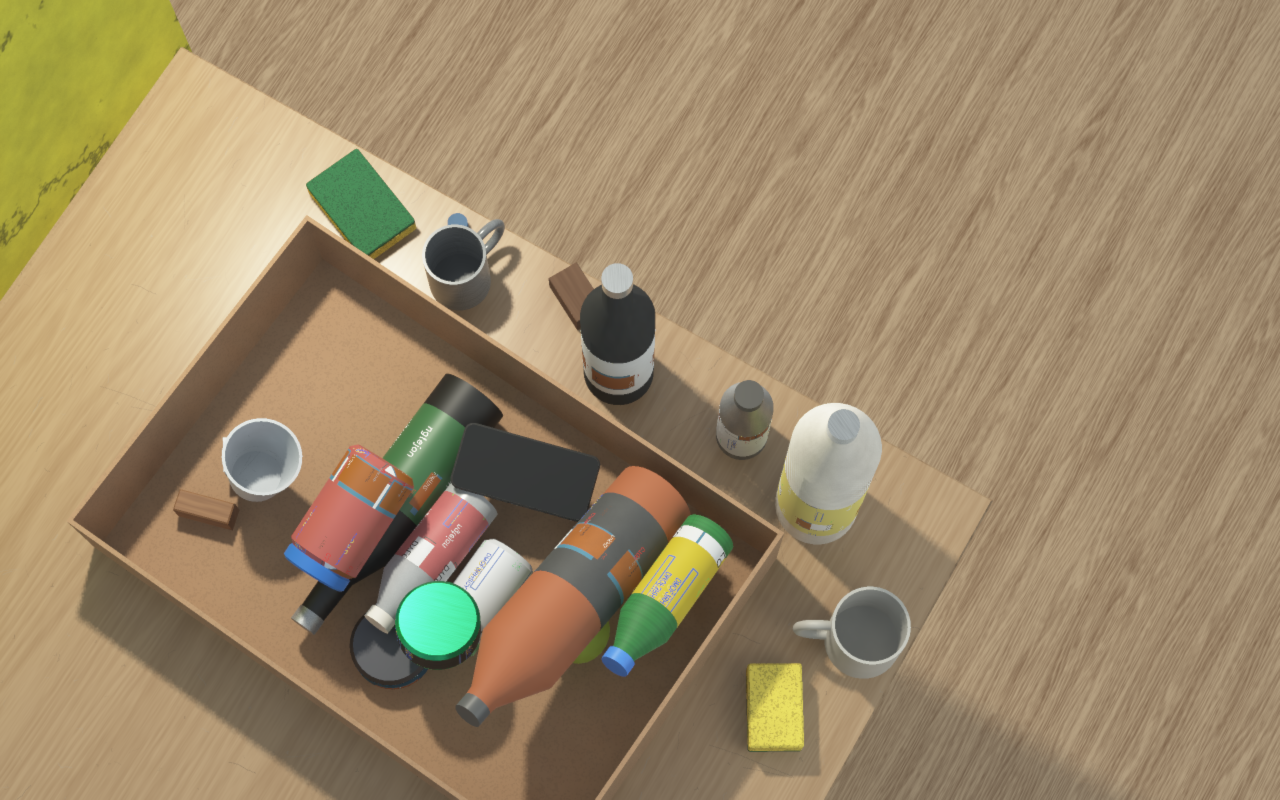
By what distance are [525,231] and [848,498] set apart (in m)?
1.242

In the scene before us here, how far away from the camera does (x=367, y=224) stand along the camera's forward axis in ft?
7.850

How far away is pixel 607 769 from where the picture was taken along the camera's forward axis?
2249 millimetres

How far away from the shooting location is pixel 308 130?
8.041 feet

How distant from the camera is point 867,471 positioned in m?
2.093

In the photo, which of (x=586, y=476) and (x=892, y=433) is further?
(x=892, y=433)

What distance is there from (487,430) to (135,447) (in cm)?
35.9

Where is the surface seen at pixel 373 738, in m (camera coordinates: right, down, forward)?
(-0.260, 0.331, 2.140)

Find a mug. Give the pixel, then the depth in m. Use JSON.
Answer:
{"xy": [862, 632], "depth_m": 2.289}

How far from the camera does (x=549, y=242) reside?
10.707 ft

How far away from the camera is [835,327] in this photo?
322.8cm

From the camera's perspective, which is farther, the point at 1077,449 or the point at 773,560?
the point at 1077,449

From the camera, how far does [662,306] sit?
127.39 inches

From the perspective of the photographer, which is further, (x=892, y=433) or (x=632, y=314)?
(x=892, y=433)

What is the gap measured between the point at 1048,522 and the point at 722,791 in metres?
1.055

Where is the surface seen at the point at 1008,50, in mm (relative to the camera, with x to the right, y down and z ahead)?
(564, -535, 3356)

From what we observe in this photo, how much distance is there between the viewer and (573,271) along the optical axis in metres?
2.374

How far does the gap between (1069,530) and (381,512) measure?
51.26 inches
